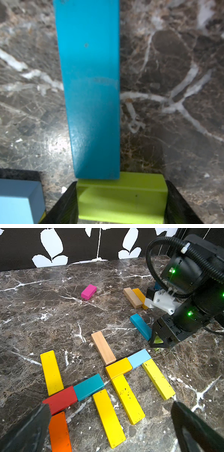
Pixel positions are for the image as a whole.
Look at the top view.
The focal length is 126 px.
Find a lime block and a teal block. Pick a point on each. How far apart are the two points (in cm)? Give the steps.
Lime block: pixel (122, 201), depth ≈ 8.1 cm
Teal block: pixel (91, 87), depth ≈ 6.4 cm
Difference in the image plane ≈ 6.7 cm
Depth difference = 8.1 − 6.4 = 1.7 cm
Straight-line distance = √(difference in the image plane² + depth difference²) = √(6.7² + 1.7²) = 6.9 cm
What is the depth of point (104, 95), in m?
0.065
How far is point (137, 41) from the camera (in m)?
0.071
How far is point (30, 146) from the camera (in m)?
0.092
